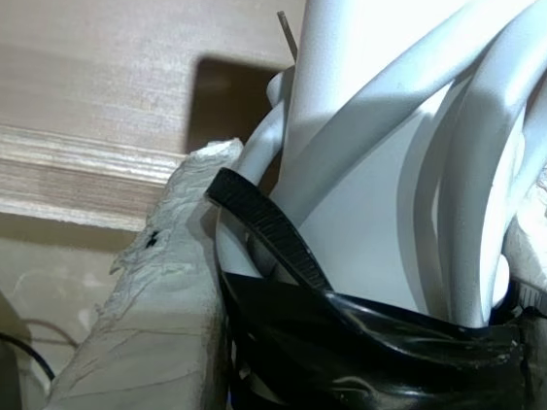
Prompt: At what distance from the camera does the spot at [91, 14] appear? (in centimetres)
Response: The spot at [91, 14] sits about 44.5 centimetres away.

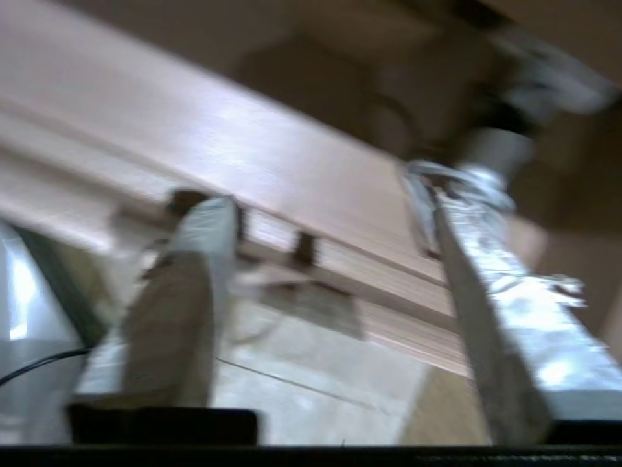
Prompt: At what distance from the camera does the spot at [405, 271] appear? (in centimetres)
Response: The spot at [405, 271] sits about 43.0 centimetres away.

